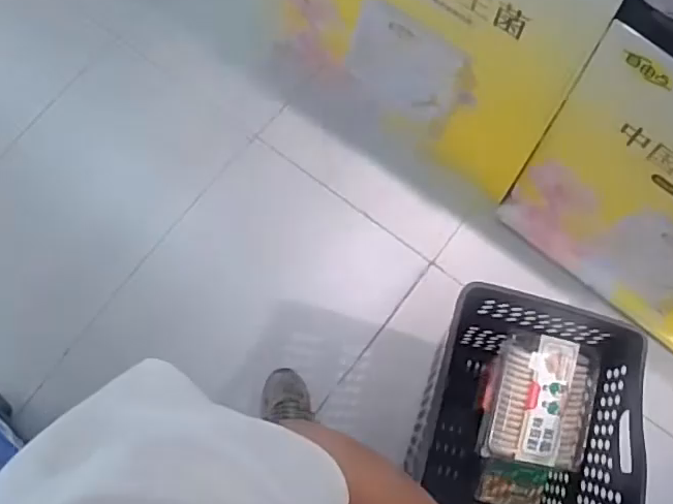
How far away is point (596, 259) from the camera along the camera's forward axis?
1.626m

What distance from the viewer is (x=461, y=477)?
143.3 cm

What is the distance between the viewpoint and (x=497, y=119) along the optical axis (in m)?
1.420

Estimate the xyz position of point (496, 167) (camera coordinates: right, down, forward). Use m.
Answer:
(0.401, -0.212, 1.572)

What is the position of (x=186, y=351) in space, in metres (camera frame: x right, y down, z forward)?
(-0.378, 0.253, 1.579)

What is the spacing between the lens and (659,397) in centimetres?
158.1

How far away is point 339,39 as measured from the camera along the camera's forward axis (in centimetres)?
160.1

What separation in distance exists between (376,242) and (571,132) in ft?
1.970

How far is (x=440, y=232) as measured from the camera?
1666 mm

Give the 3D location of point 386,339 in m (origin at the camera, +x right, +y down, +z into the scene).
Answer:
(0.123, 0.218, 1.574)

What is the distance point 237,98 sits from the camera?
5.883ft

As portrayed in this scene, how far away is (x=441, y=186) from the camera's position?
1669 millimetres

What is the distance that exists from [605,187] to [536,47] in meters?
0.399

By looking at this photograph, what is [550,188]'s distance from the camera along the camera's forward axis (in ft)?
4.993
